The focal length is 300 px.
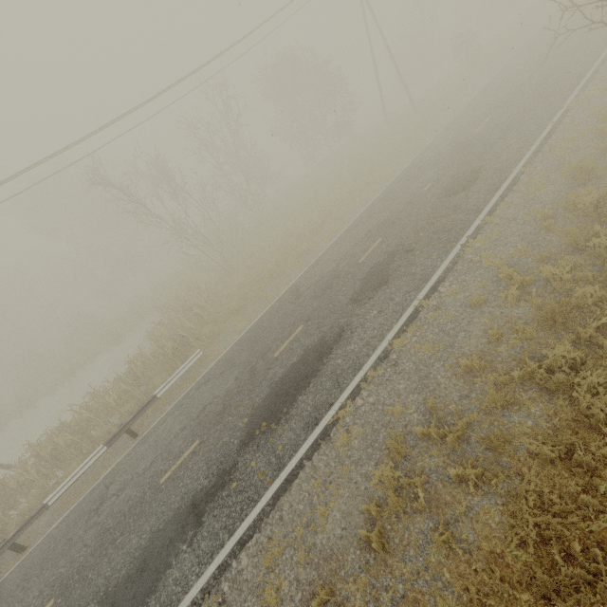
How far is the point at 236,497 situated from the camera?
7.29 meters

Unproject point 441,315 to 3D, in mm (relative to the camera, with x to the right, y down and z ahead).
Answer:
(3709, 319, 8156)

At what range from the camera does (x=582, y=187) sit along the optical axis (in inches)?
343

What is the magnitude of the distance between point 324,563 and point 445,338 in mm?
5359

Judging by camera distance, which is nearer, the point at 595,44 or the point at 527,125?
the point at 527,125

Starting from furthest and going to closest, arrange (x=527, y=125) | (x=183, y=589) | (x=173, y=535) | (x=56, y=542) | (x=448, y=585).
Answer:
1. (x=527, y=125)
2. (x=56, y=542)
3. (x=173, y=535)
4. (x=183, y=589)
5. (x=448, y=585)

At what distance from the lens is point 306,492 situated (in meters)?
6.58

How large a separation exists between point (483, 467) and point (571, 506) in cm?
115

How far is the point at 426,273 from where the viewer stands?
9.53 m

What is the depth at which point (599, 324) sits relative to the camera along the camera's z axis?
19.1 ft

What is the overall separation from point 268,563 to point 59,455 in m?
14.5

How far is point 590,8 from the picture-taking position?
2030 cm

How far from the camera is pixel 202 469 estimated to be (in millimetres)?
8555

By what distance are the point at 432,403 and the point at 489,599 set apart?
9.62ft

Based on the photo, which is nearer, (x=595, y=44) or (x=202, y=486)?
(x=202, y=486)

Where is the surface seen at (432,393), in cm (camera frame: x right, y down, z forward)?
(284, 196, 665)

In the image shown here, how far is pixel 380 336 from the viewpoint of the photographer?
8625mm

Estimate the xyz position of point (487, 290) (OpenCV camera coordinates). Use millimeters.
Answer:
(4794, -333, 7887)

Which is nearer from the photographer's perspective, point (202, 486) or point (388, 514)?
point (388, 514)

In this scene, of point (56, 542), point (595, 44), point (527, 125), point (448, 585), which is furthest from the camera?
point (595, 44)

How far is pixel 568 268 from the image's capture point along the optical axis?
6.55 meters
